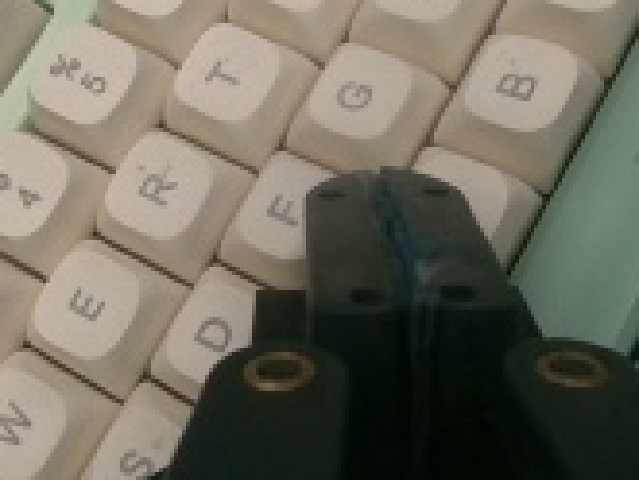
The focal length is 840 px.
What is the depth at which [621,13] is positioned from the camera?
112mm

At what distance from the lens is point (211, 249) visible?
4.63 inches

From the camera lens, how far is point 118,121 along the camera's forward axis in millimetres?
122

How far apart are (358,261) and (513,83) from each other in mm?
39

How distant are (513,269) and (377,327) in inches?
1.41

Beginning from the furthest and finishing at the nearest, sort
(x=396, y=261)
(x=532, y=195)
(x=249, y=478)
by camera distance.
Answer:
(x=532, y=195) → (x=396, y=261) → (x=249, y=478)

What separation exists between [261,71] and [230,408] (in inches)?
2.49

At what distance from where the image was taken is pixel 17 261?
0.402 ft

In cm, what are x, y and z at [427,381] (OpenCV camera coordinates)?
(1.1, 1.4, 8.0)

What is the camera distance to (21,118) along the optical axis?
5.15 inches

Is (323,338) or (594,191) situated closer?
(323,338)

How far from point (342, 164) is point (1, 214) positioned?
0.159 ft

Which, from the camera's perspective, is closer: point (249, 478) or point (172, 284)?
point (249, 478)

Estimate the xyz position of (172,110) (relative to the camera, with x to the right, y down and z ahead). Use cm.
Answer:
(-2.1, -1.9, 12.3)

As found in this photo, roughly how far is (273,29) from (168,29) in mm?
15

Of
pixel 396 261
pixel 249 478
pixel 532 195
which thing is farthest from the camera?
pixel 532 195

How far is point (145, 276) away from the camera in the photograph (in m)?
0.12

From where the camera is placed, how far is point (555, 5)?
0.11 metres

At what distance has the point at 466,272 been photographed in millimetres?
83

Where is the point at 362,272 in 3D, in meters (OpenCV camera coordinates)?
(0.004, 0.003, 0.085)

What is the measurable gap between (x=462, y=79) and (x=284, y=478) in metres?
0.07

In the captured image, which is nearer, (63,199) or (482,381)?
(482,381)

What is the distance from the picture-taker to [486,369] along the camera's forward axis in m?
0.08
